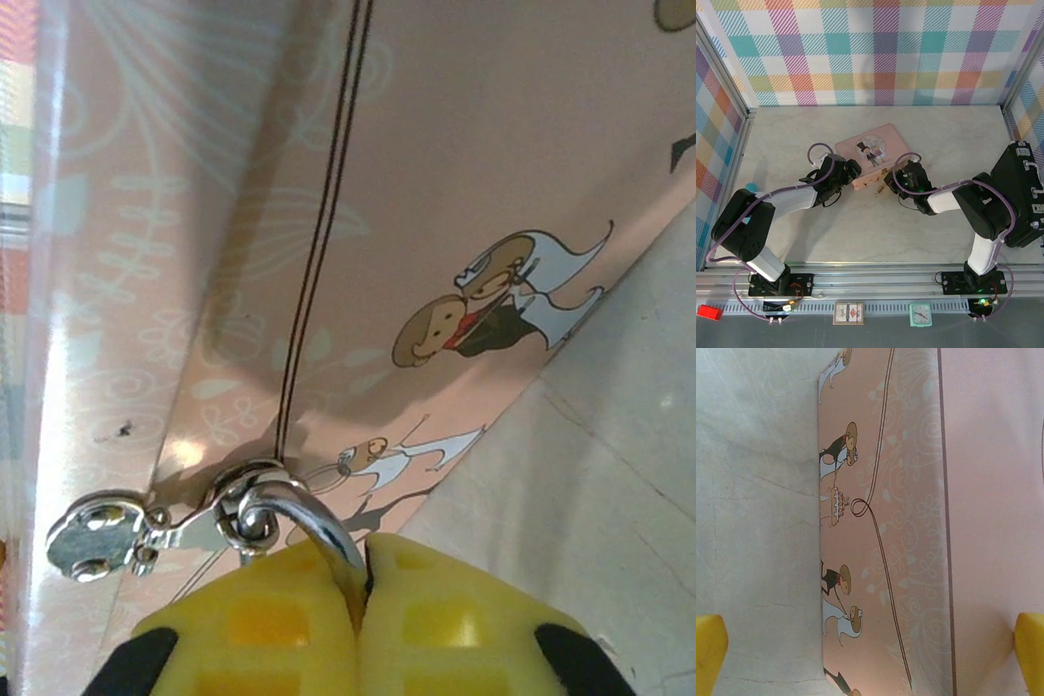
the padlock at pixel (312, 522) depth (centimeters): 8.1
the point at (357, 96) camera range (centimeters): 5.2
depth at the point at (64, 647) (centimeters): 11.1
estimated depth of the point at (235, 427) (centimeters): 8.0
the point at (196, 601) range from camera (centimeters): 6.9
depth of the point at (228, 211) (centimeters): 5.4
depth to the point at (47, 529) (centimeters): 7.7
the point at (96, 387) depth (centimeters): 6.2
